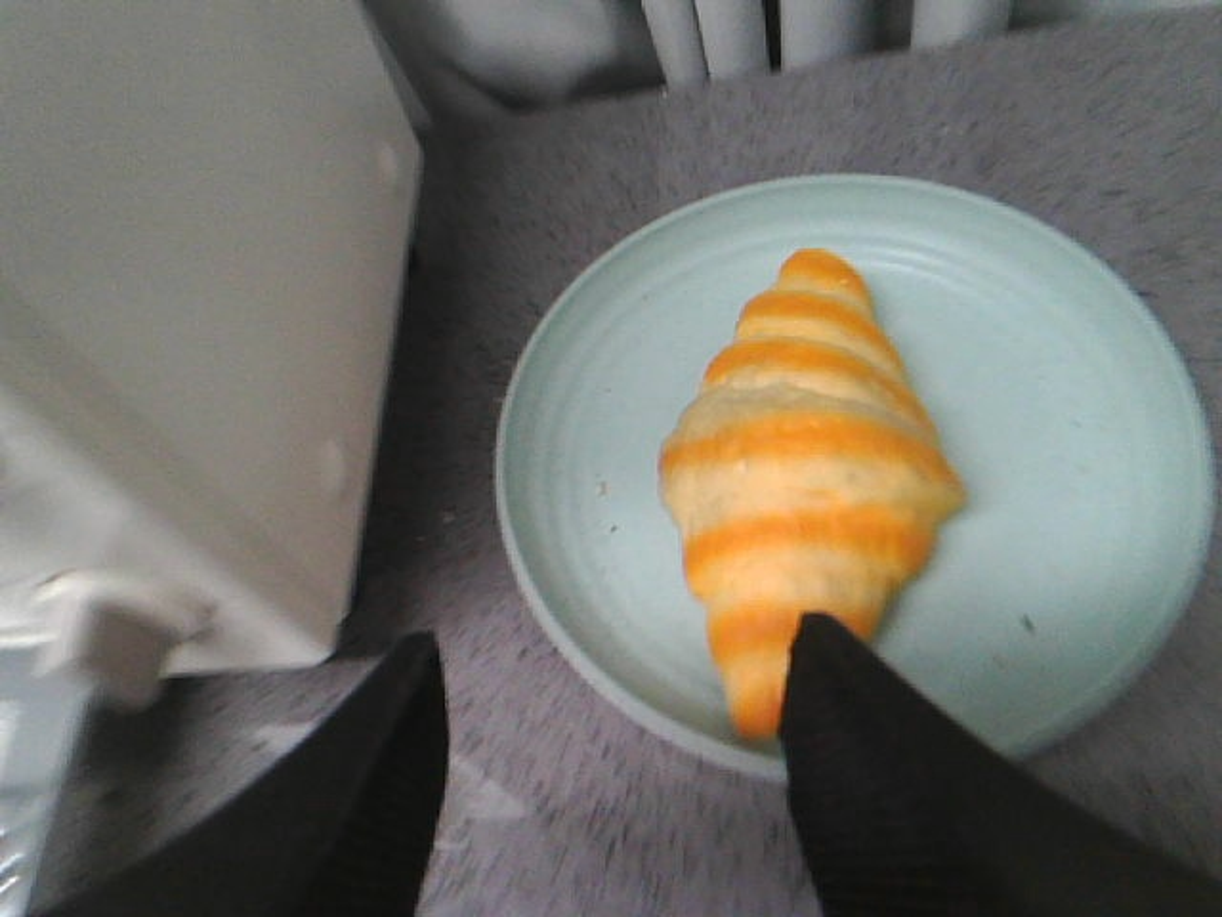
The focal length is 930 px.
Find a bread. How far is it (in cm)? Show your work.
Position in the image: (812, 478)
Edge pixels: (684, 412), (905, 585)
Size in the image = sqrt((905 - 684)^2 + (585 - 412)^2) = 281 px
True size: about 8.0 cm
Distance = focal length * true size / size in the image = 930 * 8.0 / 281 = 26.5 cm
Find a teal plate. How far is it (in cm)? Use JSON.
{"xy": [573, 478], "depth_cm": 30.4}
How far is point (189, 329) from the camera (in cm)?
19.8
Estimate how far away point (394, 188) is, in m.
0.32
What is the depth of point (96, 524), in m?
0.19
